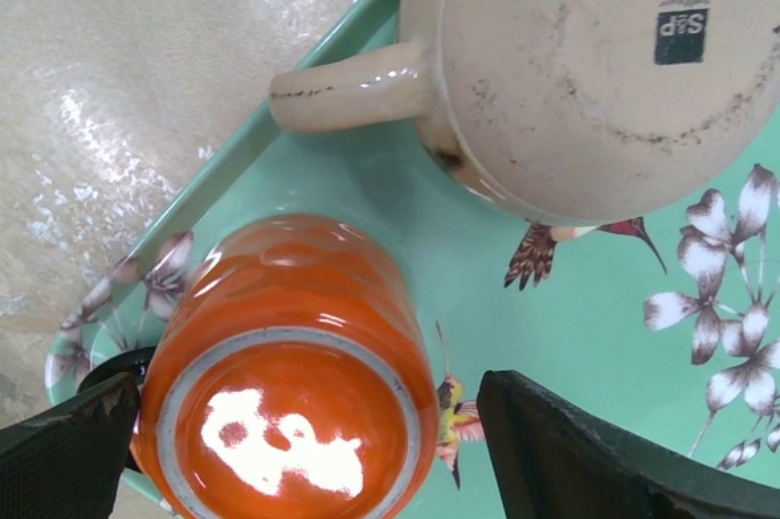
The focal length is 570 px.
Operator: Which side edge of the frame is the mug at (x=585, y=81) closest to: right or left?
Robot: right
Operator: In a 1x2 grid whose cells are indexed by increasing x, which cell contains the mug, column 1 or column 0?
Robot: column 1
